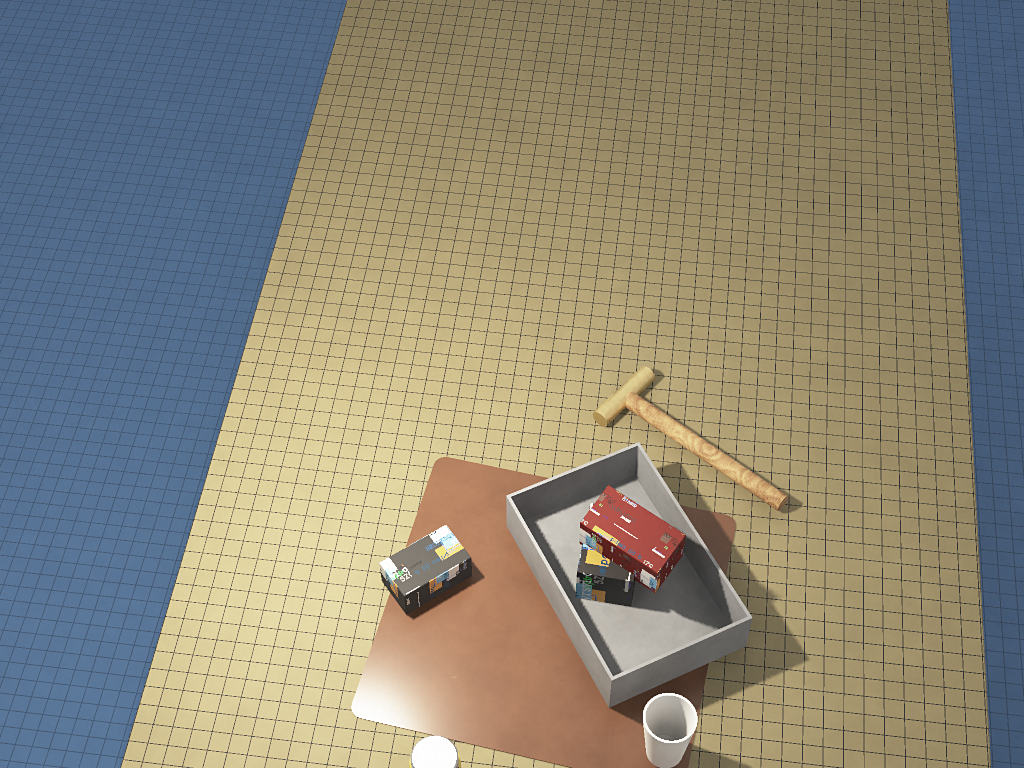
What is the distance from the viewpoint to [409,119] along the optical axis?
8.734ft

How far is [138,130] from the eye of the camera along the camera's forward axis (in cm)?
362.3

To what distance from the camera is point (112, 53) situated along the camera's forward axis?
3783 mm

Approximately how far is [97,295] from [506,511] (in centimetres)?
150.1

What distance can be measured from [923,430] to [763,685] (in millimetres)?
479

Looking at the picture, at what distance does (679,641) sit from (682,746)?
19.0 centimetres

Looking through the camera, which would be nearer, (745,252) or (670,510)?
(670,510)

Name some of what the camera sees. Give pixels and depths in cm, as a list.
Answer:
- hammer [683,436]: 223.7 cm

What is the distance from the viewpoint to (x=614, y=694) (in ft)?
6.52

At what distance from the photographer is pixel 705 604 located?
2096 mm

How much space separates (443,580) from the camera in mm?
2087

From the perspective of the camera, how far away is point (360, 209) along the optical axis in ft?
8.32

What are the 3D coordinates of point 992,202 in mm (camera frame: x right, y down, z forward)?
(1047, -396, 3476)

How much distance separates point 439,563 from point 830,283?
2.575 feet

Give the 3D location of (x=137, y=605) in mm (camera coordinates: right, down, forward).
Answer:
(-676, 400, 2879)

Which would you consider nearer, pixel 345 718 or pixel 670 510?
pixel 345 718

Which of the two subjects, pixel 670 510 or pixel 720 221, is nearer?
pixel 670 510

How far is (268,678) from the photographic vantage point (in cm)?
203.9
